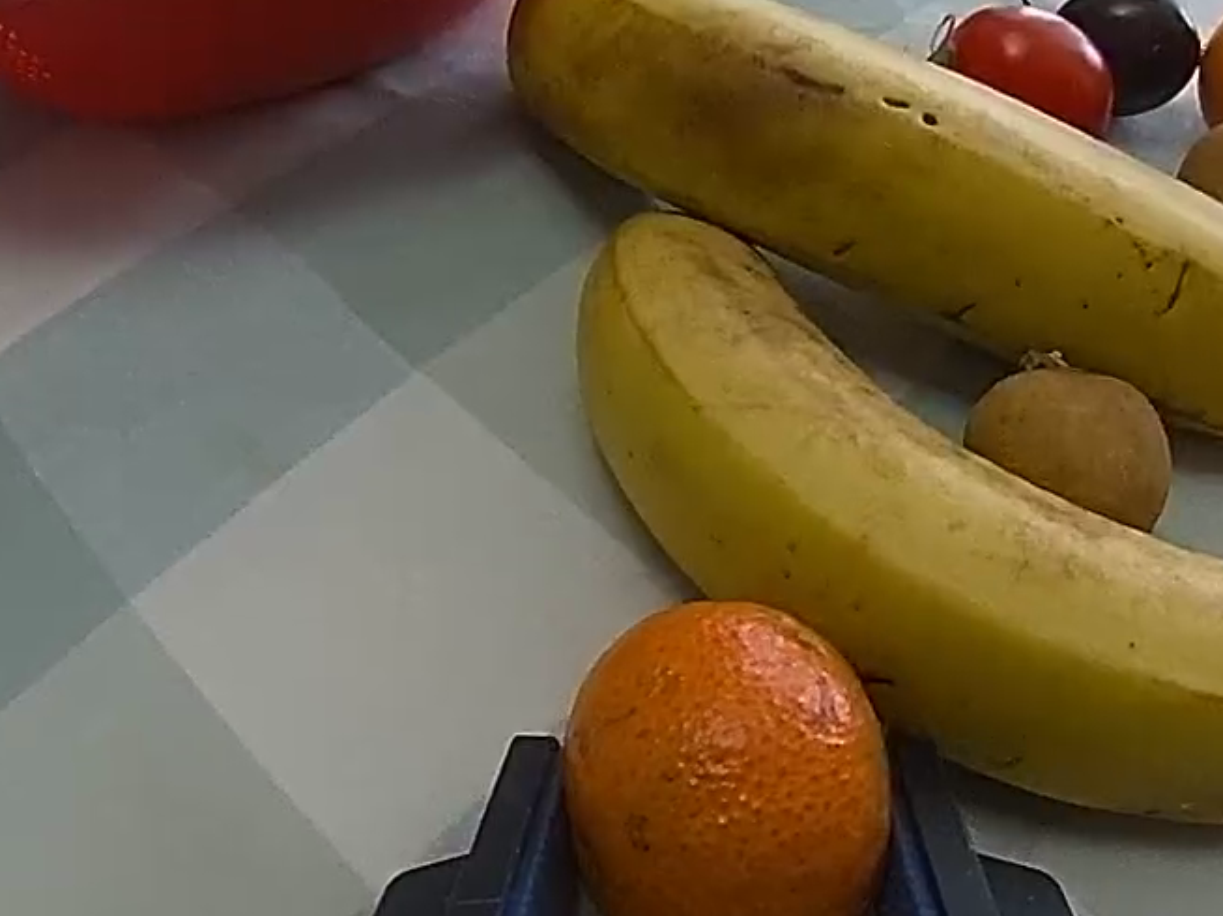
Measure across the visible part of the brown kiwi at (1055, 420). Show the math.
Actual size ≈ 2.9 cm
Edges: (988, 388), (1172, 477)
Apparent size = √((1172 − 988)² + (477 − 388)²) = 204 px
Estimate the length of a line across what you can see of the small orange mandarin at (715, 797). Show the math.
Actual size ≈ 3.1 cm
Edges: (566, 803), (891, 791)
Apparent size = √((891 − 566)² + (803 − 791)²) = 325 px
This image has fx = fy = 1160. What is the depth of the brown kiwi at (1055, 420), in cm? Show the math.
Depth = focal length × actual size / apparent size = 1160 × 2.9 / 204 = 16.5 cm
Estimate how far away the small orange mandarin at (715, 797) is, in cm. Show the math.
Depth = focal length × actual size / apparent size = 1160 × 3.1 / 325 = 11.1 cm
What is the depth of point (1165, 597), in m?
0.132
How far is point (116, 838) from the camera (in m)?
0.133
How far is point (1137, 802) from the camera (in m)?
0.134
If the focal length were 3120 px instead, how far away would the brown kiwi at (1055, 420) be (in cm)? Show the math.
Depth = focal length × actual size / apparent size = 3120 × 2.9 / 204 = 44.4 cm
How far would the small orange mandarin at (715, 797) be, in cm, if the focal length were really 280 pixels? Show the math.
Depth = focal length × actual size / apparent size = 280 × 3.1 / 325 = 2.7 cm
